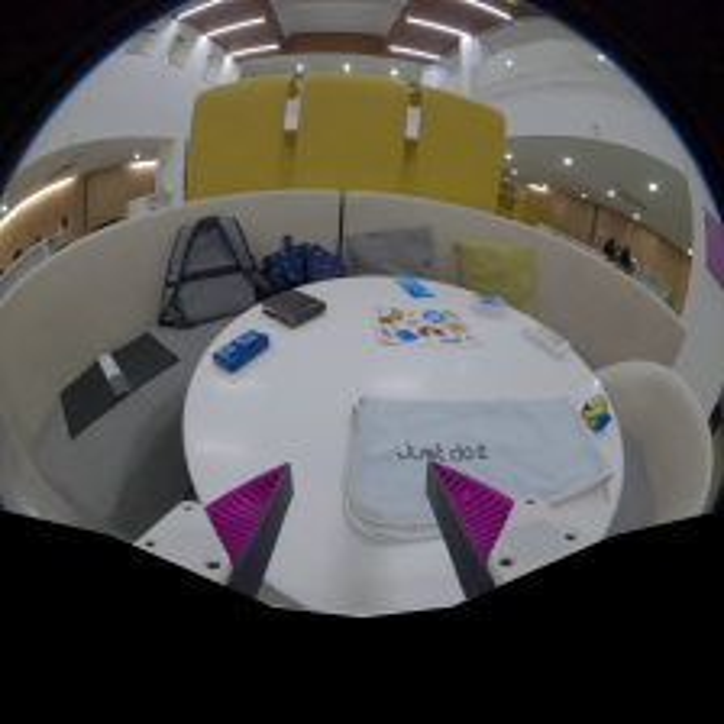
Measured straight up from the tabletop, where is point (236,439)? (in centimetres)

0.0 cm

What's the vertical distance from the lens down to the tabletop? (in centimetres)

27.9 cm

